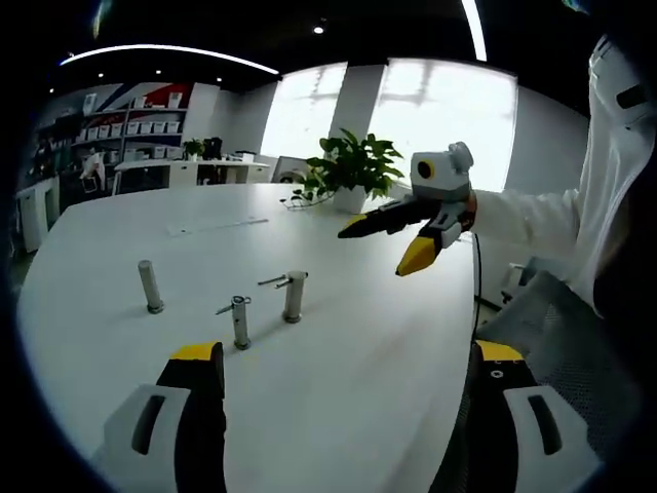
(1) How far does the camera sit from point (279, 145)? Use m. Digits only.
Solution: 3.49
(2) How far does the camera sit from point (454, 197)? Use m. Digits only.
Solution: 0.24
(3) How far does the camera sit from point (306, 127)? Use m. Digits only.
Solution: 3.11
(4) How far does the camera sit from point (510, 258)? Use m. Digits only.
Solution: 1.88
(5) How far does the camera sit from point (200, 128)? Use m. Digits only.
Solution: 3.61
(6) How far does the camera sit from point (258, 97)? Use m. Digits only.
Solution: 3.62
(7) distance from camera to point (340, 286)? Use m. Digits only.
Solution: 0.37
